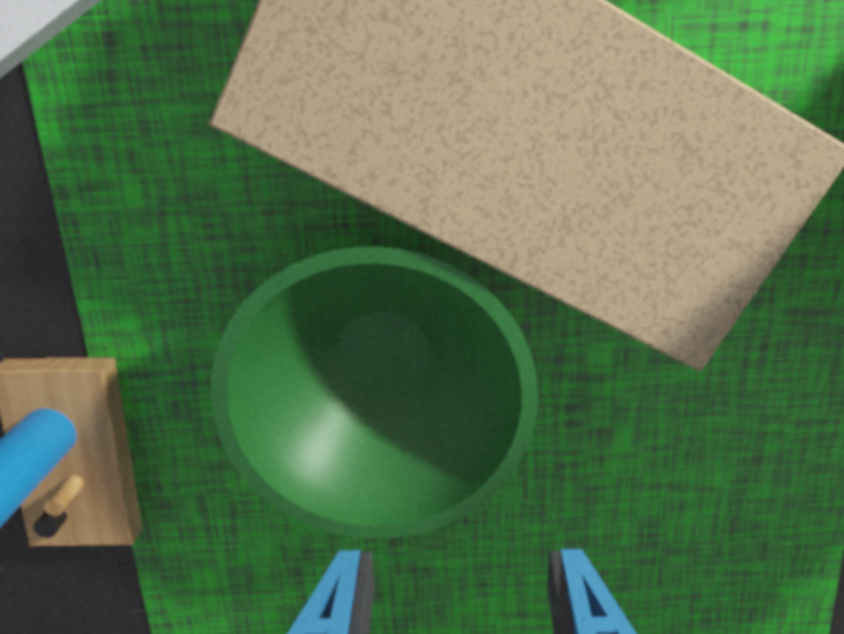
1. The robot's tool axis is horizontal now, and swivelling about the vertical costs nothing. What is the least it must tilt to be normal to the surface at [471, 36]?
90 deg.
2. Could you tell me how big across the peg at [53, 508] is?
0.6 centimetres.
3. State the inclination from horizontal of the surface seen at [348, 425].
43 deg.
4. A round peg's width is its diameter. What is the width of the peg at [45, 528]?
0.8 centimetres.
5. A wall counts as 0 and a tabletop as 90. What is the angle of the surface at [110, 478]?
89 deg.
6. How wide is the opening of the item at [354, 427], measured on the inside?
8.3 centimetres.
